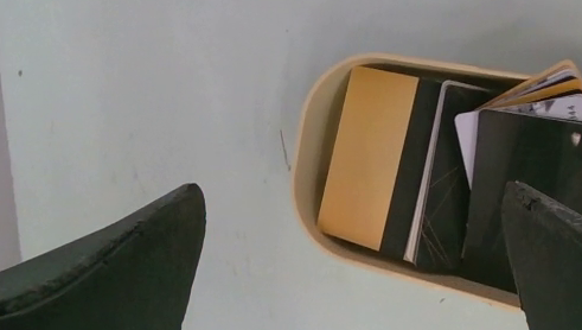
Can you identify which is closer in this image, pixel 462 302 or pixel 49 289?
pixel 49 289

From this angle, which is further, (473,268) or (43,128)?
(43,128)

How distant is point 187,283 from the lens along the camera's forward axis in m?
0.139

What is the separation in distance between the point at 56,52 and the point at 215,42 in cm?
14.9

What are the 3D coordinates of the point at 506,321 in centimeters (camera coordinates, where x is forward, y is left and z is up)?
(25.2, -11.0, -8.0)

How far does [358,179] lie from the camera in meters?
0.252

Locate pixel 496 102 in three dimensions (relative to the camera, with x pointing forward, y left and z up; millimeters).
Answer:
(213, -90, 27)

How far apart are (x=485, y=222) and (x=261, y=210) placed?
0.476 feet

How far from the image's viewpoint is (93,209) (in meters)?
0.393

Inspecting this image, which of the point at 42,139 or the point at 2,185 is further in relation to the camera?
the point at 2,185

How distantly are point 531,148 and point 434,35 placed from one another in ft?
0.311

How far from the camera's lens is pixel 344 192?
0.839 feet

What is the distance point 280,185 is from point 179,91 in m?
0.099

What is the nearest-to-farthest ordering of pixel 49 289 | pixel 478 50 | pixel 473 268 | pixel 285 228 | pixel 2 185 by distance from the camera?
pixel 49 289 < pixel 473 268 < pixel 478 50 < pixel 285 228 < pixel 2 185

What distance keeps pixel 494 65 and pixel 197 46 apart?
0.193 m

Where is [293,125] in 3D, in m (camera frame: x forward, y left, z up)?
(0.310, -0.002, 0.024)

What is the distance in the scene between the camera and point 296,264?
0.311 m

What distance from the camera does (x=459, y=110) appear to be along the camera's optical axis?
224 millimetres

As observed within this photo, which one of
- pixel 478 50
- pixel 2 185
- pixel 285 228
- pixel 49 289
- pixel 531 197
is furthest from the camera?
pixel 2 185

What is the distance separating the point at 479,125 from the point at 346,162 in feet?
0.232

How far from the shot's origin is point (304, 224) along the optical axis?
258 mm

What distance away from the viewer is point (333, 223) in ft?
0.850

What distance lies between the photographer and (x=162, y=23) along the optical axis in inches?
14.11
